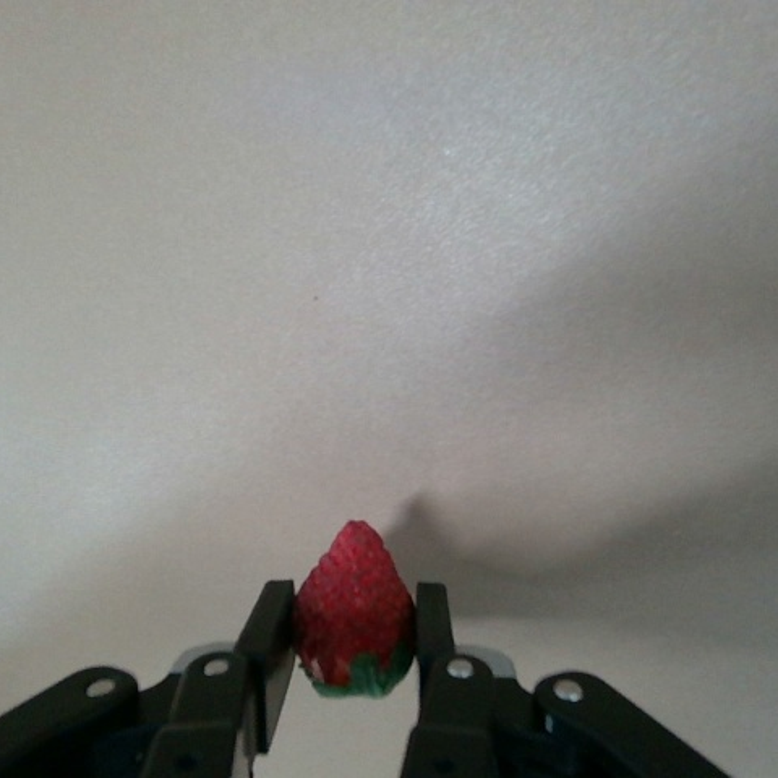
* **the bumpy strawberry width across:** 2.7cm.
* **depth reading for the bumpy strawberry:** 13.8cm.
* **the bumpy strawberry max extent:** 4.0cm.
